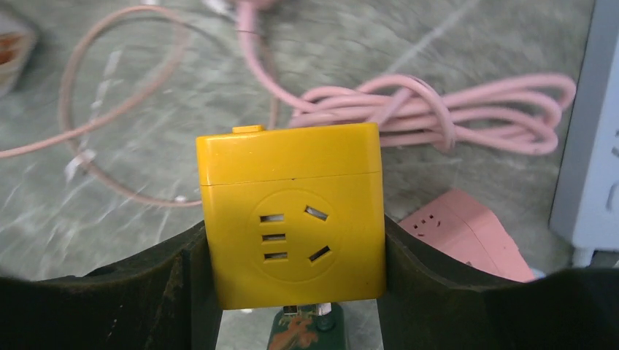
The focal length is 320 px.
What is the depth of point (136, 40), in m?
0.222
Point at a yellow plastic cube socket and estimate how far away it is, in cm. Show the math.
Location: (290, 180)
Endpoints: (205, 220), (383, 207)
Apparent span = sqrt((383 - 205)^2 + (220 - 207)^2) = 178 px
Actual span: about 5.7 cm
Distance from the camera = focal length * actual span / apparent span = 320 * 5.7 / 178 = 10.2 cm
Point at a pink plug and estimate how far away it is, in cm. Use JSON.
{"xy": [454, 224], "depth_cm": 19.1}
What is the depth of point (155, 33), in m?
0.220
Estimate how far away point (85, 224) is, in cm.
25.4
